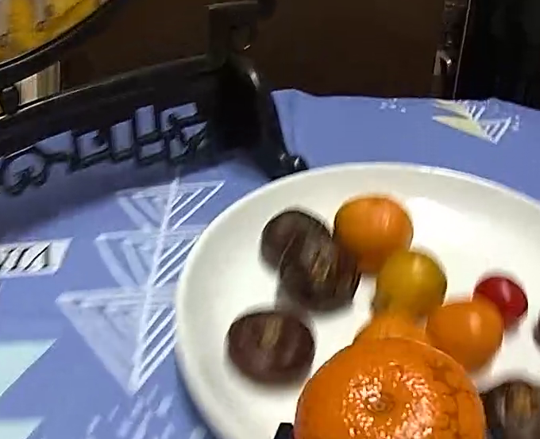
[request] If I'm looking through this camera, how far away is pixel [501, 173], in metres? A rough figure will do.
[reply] Estimated at 0.40 metres.
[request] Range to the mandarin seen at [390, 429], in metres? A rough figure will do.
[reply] 0.09 metres.
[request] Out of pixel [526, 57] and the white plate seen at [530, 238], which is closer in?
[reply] That would be the white plate seen at [530, 238].
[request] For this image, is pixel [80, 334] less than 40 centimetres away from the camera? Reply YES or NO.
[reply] YES
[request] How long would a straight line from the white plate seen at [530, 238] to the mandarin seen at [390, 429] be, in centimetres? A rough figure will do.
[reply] Best guess: 25 centimetres.
